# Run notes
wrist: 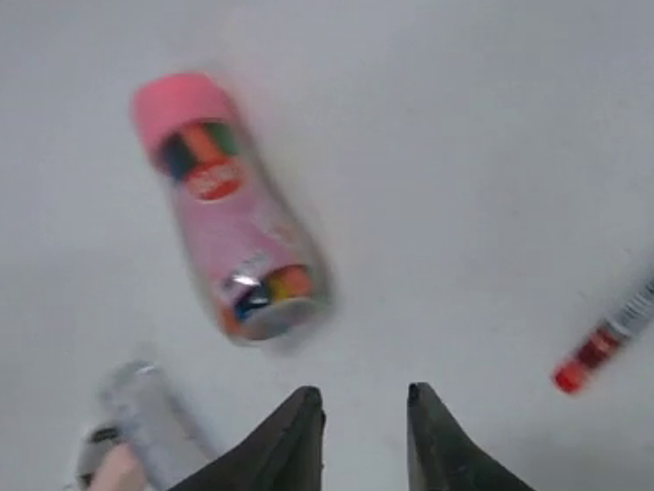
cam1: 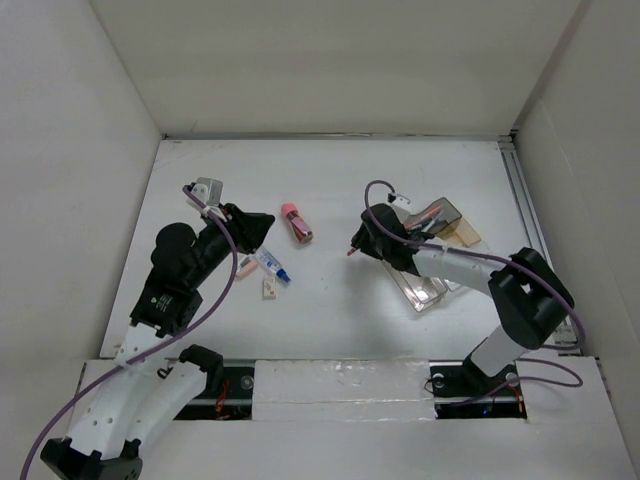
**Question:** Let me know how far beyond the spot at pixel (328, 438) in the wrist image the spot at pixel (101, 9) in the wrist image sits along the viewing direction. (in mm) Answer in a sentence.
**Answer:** I'd say 114 mm.

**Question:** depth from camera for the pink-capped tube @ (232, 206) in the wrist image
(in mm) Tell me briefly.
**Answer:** Estimated at 290 mm.

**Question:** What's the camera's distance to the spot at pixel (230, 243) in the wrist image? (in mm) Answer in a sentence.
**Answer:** Its depth is about 282 mm.

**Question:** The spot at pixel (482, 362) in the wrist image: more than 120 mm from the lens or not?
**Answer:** Yes.

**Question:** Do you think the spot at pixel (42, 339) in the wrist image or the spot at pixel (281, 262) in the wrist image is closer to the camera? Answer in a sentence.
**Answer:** The spot at pixel (281, 262) in the wrist image is closest.

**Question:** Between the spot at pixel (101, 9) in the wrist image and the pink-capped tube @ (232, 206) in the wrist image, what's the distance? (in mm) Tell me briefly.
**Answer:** About 190 mm apart.

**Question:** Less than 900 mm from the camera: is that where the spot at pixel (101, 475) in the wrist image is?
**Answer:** Yes.

